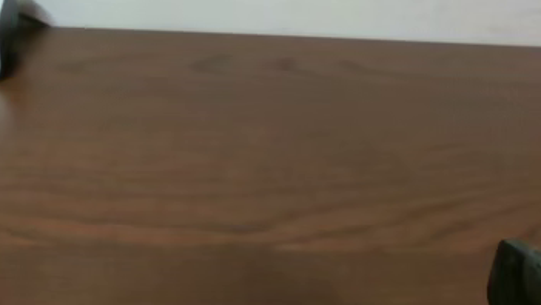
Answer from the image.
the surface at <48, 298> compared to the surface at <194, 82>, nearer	the surface at <48, 298>
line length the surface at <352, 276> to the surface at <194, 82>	26 cm
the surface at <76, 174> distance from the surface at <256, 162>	14 cm
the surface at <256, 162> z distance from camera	40 cm
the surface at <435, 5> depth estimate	60 cm
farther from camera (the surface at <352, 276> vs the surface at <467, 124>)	the surface at <467, 124>
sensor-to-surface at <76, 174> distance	36 cm
